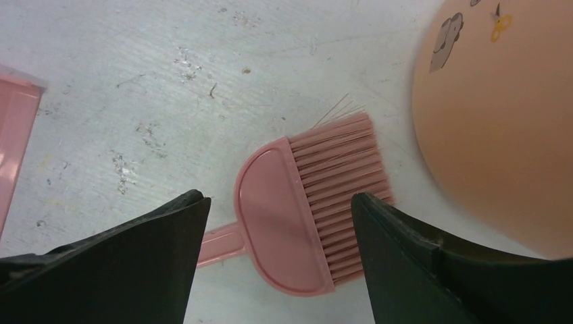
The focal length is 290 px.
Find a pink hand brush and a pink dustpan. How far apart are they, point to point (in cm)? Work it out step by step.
Pink hand brush: at (301, 178), depth ≈ 22.1 cm
Pink dustpan: at (18, 92), depth ≈ 20.0 cm
Gap in the image plane ≈ 20.6 cm
Depth gap = 22.1 - 20.0 = 2.1 cm
Distance = sqrt(gap in the image plane^2 + depth gap^2) = sqrt(20.6^2 + 2.1^2) = 20.7 cm
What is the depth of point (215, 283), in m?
0.22
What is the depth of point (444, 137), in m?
0.17
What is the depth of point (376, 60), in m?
0.22
